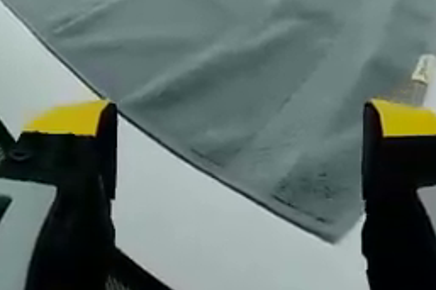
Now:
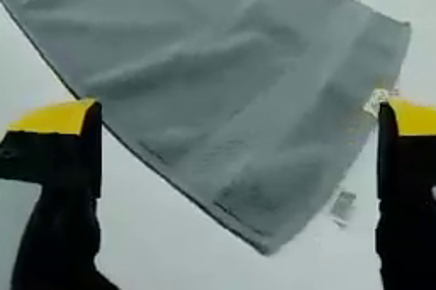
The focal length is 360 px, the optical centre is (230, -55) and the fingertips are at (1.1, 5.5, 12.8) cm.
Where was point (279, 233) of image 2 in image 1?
[343, 219]
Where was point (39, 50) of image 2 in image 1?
[79, 75]
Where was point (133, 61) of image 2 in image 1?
[172, 70]
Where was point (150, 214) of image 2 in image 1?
[205, 216]
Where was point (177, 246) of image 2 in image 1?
[238, 246]
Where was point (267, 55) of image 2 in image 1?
[306, 40]
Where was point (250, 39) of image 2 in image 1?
[287, 28]
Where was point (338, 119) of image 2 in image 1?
[387, 92]
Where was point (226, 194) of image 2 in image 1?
[283, 186]
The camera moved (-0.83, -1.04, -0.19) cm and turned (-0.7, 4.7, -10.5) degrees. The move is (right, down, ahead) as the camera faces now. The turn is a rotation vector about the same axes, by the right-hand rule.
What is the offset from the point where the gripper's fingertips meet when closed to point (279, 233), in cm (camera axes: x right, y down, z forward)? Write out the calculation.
Same point in image 1: (343, 219)
Lens distortion: too large to triangulate
Depth ≈ 17.5 cm
Right of the camera ≈ 3.2 cm
Down from the camera ≈ 18.6 cm
Offset = (right, down, depth) - fingertips = (3.2, 18.6, 17.5) - (1.1, 5.5, 12.8) = (2.1, 13.1, 4.7) cm
Between the fingers? no
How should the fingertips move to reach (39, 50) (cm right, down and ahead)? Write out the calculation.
Same point in image 1: (79, 75)
Lens distortion: too large to triangulate
Depth ≈ 29.5 cm
Right of the camera ≈ -18.0 cm
Down from the camera ≈ 9.9 cm
Offset = (right, down, depth) - fingertips = (-18.0, 9.9, 29.5) - (1.1, 5.5, 12.8) = (-19.1, 4.4, 16.7) cm
Between the fingers? no
